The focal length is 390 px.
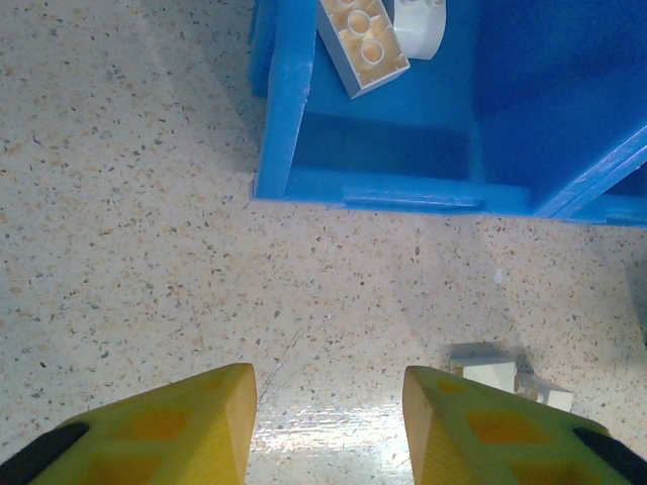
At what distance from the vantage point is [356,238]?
23.6 cm

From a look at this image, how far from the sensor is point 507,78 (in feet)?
0.73

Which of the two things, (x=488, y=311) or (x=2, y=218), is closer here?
(x=2, y=218)

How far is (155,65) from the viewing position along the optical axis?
203 mm

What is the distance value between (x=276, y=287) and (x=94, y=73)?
145 millimetres

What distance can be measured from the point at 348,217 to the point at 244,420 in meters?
0.16

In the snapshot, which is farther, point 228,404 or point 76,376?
point 76,376

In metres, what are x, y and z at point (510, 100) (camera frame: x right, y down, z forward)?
(0.106, -0.080, 0.221)

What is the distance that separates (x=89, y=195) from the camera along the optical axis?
0.20 meters

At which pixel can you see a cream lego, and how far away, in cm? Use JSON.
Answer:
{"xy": [362, 41], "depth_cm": 20.8}

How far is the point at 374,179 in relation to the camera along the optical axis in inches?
7.10

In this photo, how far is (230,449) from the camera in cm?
7.3

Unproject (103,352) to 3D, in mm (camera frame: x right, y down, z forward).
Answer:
(-114, 57, 203)

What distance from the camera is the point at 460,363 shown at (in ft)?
0.82

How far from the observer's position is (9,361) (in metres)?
0.19

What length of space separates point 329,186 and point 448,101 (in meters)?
0.12

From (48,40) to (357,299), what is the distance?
0.689 feet
